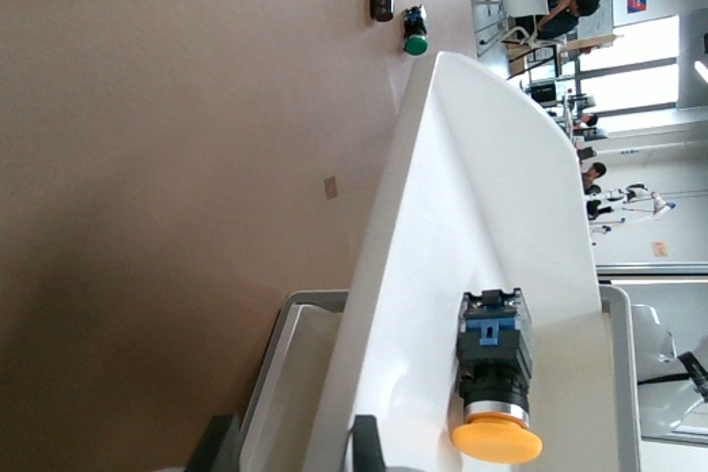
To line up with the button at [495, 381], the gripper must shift right.
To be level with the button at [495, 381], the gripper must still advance 4.0 in.
